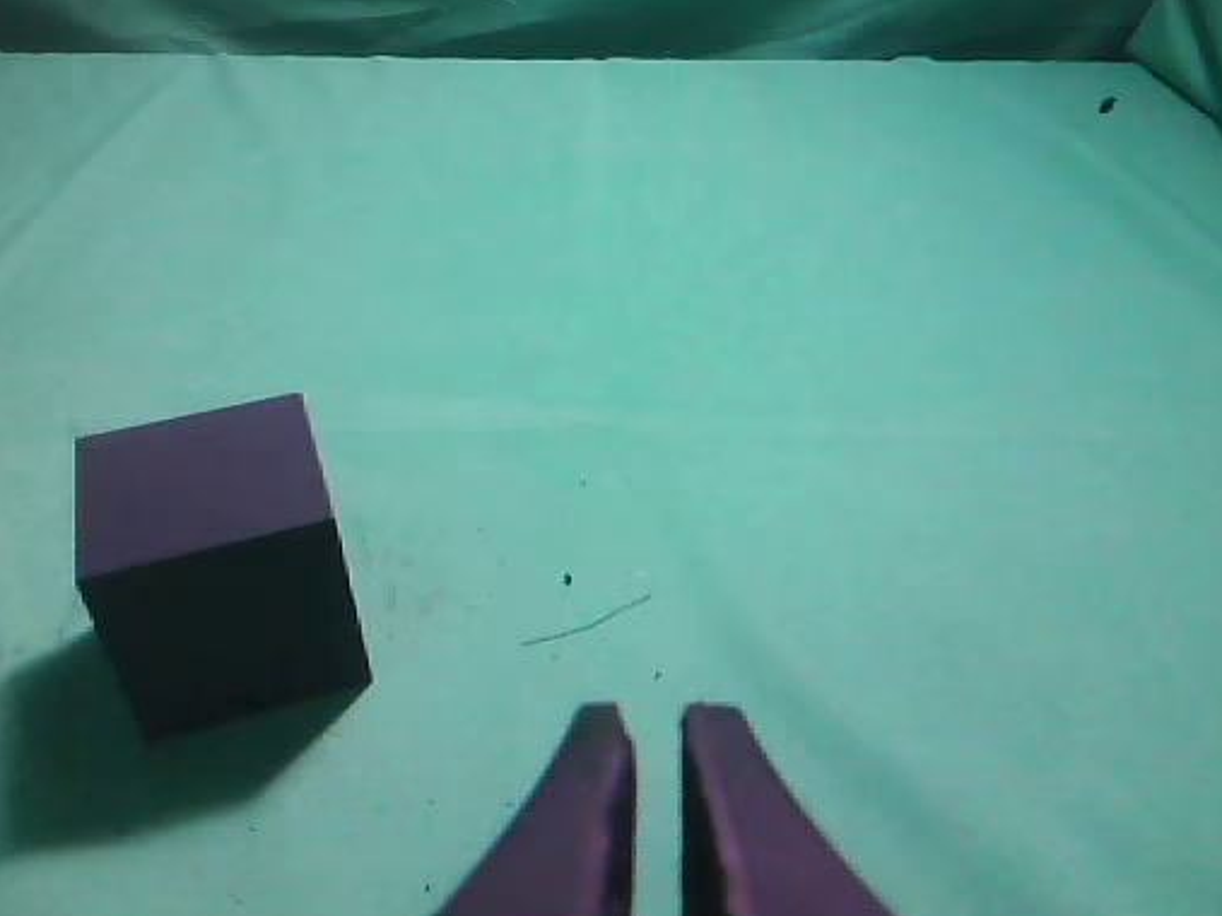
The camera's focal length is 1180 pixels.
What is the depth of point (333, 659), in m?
0.295
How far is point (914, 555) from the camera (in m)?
0.339
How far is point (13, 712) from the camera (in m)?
0.297
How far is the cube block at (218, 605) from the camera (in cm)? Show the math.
Real span ≈ 7.6 cm
Edges: (175, 420), (245, 715)
Span in pixels = √((245 - 175)² + (715 - 420)²) = 303 px
Depth = focal length × real span / span in pixels = 1180 × 7.6 / 303 = 29.6 cm
